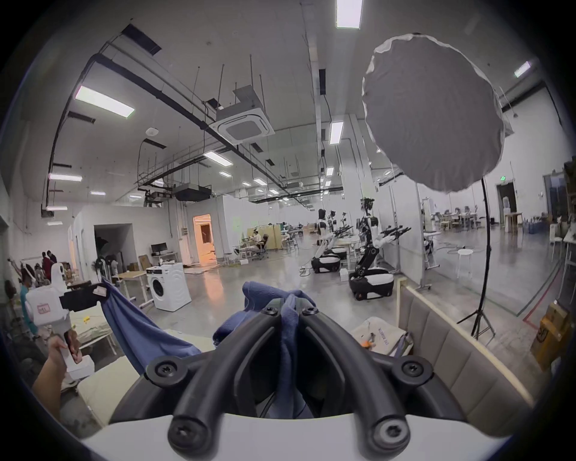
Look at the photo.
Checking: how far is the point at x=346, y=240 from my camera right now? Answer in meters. 3.79
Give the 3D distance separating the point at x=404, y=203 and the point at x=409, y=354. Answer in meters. 2.52
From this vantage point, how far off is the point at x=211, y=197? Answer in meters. 7.39
